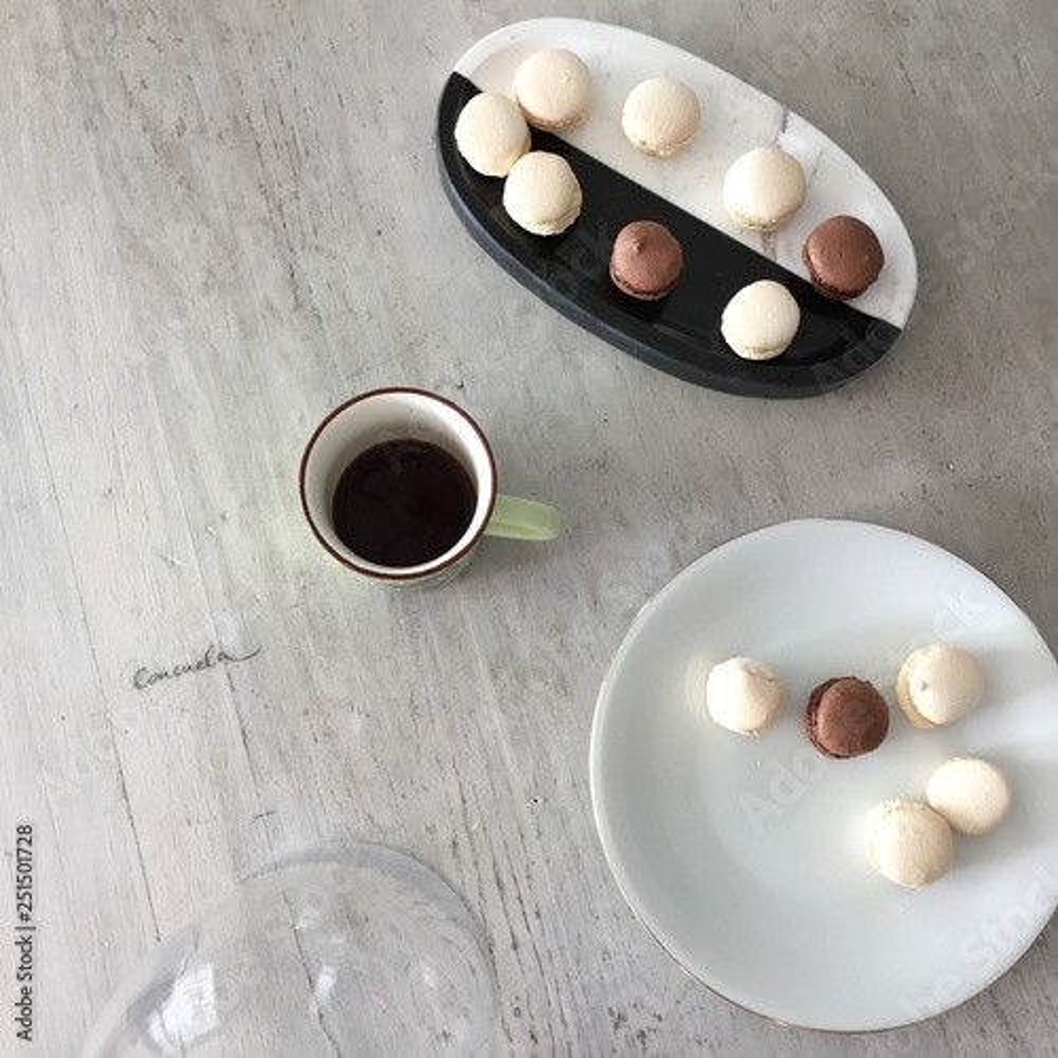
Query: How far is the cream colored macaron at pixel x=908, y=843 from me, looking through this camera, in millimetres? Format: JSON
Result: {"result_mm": 815}
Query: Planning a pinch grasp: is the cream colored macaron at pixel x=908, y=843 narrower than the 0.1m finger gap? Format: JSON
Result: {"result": true}
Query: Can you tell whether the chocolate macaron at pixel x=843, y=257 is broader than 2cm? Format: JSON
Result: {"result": true}
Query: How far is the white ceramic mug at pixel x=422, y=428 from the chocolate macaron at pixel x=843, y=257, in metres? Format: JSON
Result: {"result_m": 0.221}
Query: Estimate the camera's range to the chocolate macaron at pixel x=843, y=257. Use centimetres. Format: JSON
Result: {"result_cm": 85.5}
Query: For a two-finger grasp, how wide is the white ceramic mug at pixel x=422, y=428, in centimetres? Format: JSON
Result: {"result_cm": 9.0}
